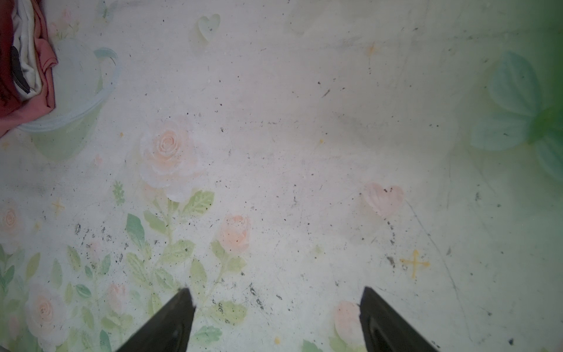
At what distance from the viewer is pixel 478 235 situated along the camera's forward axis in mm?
183

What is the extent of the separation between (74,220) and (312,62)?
43.2cm

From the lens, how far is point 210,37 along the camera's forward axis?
260 millimetres

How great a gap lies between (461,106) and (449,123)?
0.017m

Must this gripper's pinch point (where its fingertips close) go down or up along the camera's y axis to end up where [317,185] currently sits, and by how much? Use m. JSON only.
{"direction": "up", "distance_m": 0.051}

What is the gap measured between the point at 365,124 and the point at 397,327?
0.608 ft

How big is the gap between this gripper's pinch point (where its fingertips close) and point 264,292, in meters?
0.160

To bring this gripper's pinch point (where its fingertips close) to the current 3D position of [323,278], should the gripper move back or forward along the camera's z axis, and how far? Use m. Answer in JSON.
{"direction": "forward", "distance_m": 0.126}

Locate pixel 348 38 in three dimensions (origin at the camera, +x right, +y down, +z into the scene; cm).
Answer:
(7.9, -15.0, 21.4)

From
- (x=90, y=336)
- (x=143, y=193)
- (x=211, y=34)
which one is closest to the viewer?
(x=211, y=34)

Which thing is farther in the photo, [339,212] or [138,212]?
[138,212]

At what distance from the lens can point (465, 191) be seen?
186mm

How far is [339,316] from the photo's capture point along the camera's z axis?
0.707 feet

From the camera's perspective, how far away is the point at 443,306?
0.623 feet

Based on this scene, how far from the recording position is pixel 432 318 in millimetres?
192

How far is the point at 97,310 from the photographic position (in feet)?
1.023

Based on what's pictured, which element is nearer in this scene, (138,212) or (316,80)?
(316,80)

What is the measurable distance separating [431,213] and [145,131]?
1.211ft

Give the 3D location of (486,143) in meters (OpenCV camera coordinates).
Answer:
(0.194, -0.038, 0.182)

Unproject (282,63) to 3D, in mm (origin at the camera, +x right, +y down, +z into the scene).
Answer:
(7, -136, 233)

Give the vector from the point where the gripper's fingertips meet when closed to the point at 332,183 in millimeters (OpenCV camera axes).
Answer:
(63, -53, 123)

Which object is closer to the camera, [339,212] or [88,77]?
[339,212]

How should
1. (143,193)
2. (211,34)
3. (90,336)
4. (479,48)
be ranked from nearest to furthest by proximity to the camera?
(479,48), (211,34), (143,193), (90,336)

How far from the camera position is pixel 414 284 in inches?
7.74

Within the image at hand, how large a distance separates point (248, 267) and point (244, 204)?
0.236 feet

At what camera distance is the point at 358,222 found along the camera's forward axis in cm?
21.1

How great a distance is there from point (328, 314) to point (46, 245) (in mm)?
482
